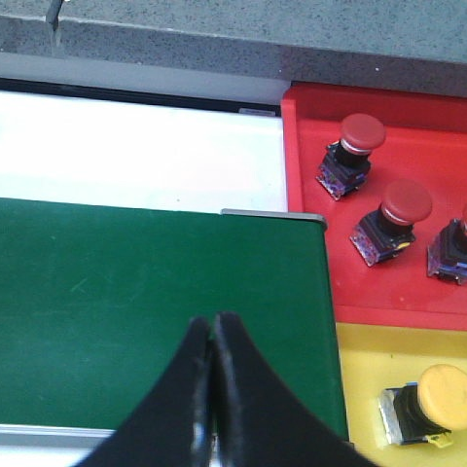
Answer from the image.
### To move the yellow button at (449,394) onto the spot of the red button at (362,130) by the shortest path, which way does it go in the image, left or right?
left

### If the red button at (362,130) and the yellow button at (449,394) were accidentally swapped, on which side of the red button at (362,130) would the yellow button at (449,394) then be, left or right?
left

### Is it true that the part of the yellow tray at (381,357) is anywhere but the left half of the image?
yes

